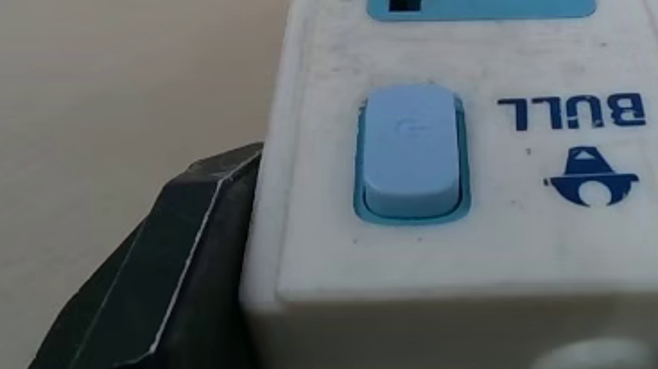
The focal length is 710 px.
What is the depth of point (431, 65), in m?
0.090
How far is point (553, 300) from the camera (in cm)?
6.9
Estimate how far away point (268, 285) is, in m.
0.069
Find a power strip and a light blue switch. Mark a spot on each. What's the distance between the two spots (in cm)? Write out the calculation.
Power strip: pixel (502, 226), depth ≈ 7.3 cm
Light blue switch: pixel (411, 158), depth ≈ 7.5 cm
Offset across the image ≈ 1.2 cm
Depth offset = 7.5 − 7.3 = 0.2 cm
Straight-line distance = √(offset across the image² + depth offset²) = √(1.2² + 0.2²) = 1.2 cm
